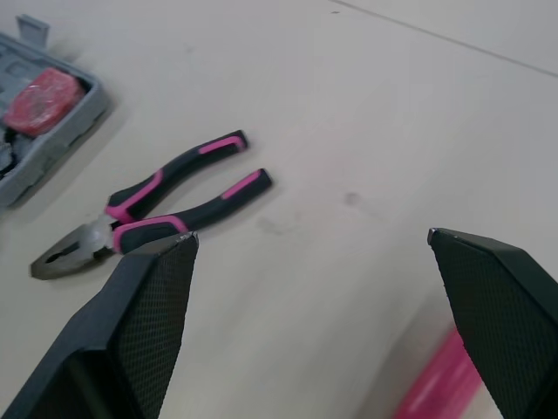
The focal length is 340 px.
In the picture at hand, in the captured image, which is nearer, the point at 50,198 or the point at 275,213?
the point at 275,213

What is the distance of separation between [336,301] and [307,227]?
45 mm

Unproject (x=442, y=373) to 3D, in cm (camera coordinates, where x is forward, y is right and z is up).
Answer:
(14.5, 6.9, -7.0)

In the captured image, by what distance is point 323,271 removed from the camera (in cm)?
18.6

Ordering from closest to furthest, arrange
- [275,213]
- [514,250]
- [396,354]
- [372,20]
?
1. [514,250]
2. [396,354]
3. [275,213]
4. [372,20]

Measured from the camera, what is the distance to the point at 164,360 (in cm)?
7.4

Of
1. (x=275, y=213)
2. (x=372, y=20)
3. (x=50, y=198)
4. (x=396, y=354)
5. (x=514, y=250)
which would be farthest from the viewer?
(x=372, y=20)

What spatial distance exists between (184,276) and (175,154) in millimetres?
169

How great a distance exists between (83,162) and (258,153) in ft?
0.435

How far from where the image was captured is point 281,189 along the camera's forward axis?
0.705ft

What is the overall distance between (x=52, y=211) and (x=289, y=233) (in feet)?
0.551

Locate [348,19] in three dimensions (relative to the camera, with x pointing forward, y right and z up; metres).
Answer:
(0.283, 0.056, 0.158)

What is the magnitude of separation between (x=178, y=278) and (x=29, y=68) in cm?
32.7

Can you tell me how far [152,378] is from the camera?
6.7cm

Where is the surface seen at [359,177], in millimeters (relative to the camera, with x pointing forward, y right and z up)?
(210, 48, 20)

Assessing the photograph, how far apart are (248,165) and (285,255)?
69mm

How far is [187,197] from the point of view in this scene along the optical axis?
0.737 feet

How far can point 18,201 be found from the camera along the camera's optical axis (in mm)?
242

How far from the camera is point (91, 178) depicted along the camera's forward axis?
244 millimetres

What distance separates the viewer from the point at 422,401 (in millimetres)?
142

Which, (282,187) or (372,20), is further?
(372,20)

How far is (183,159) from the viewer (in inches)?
8.86
